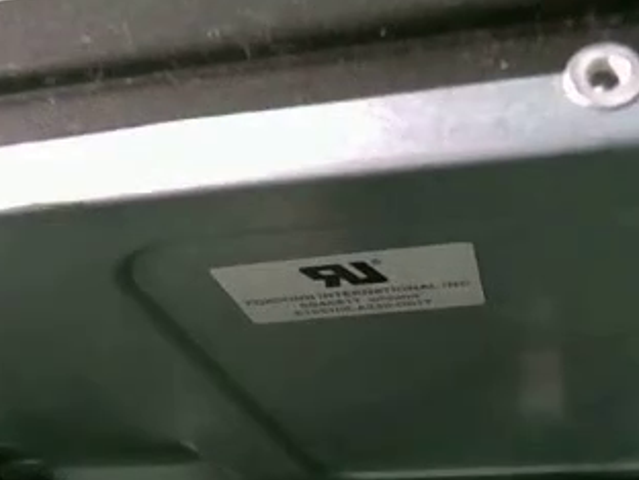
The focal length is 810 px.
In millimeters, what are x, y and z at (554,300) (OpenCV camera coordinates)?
(28, 7, 95)

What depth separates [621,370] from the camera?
0.116 metres

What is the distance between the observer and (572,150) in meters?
0.050

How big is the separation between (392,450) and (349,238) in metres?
0.087

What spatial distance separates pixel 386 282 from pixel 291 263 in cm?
1.1

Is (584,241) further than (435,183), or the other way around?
(584,241)

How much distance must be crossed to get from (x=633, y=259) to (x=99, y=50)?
0.189ft

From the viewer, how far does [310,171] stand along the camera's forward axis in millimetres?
54

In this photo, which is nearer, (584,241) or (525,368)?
(584,241)

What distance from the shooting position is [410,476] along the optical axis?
0.581ft

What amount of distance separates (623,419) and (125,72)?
113 millimetres

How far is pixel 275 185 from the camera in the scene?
0.179 feet

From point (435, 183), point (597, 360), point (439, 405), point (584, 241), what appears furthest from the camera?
point (439, 405)

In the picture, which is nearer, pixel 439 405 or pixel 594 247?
pixel 594 247

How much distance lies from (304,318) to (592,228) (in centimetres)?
3.8

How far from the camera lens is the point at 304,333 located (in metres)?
0.106

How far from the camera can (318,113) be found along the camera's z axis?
0.055 meters

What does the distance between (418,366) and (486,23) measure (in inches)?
2.76

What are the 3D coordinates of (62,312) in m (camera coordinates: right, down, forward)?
(-0.032, 0.009, 0.101)

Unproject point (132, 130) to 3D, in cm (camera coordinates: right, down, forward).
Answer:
(-1.3, -0.7, 5.8)

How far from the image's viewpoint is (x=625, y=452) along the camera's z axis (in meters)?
0.158

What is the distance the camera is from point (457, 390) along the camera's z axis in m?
0.126

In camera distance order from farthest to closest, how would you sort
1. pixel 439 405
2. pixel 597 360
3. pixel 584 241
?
pixel 439 405, pixel 597 360, pixel 584 241
